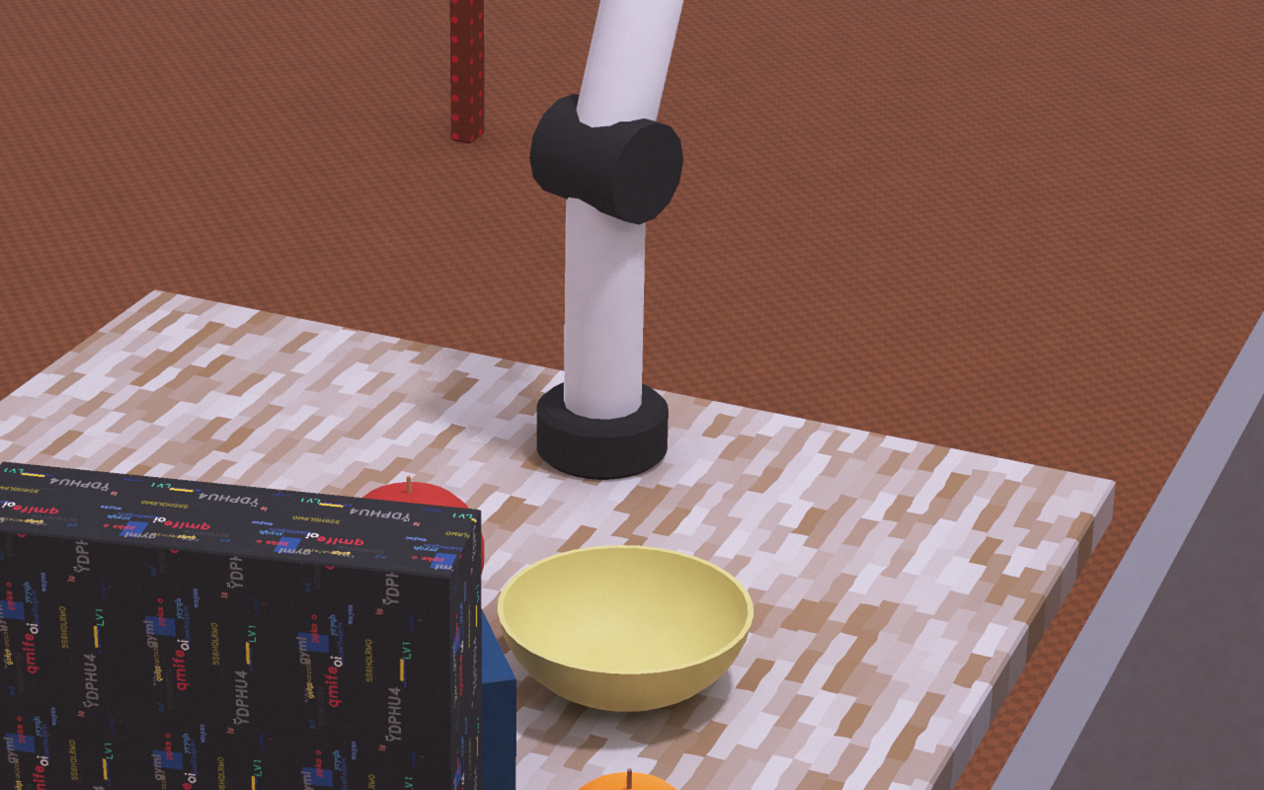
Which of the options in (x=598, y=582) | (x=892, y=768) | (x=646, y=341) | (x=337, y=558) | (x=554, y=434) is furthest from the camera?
(x=646, y=341)

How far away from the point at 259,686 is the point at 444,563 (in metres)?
0.093

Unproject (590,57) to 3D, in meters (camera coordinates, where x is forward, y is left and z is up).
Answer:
(1.822, 0.025, 0.199)

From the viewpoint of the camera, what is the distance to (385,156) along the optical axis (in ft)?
13.839

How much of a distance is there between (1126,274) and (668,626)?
7.512 feet

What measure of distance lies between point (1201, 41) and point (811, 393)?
1.404 m

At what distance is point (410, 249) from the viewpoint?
3935mm

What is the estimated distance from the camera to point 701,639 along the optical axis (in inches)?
66.95

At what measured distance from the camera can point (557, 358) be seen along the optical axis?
3651 mm

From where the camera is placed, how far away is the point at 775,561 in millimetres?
1808

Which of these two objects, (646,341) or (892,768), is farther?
(646,341)

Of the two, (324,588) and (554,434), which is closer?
(324,588)

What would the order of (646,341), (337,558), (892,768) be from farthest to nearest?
(646,341)
(892,768)
(337,558)

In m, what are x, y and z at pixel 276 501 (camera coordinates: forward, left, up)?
(1.212, 0.139, -0.042)

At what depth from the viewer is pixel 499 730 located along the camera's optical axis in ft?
5.136

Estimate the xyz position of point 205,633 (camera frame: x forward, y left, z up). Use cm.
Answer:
(119.1, 16.4, -9.2)

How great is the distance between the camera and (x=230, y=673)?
1.197 meters

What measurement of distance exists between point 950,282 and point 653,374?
1.532 ft

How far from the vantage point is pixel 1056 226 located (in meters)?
4.040

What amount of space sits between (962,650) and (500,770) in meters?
0.294

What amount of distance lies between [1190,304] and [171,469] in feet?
7.106

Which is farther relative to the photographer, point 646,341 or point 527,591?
point 646,341

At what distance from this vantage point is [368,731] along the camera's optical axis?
1.197m
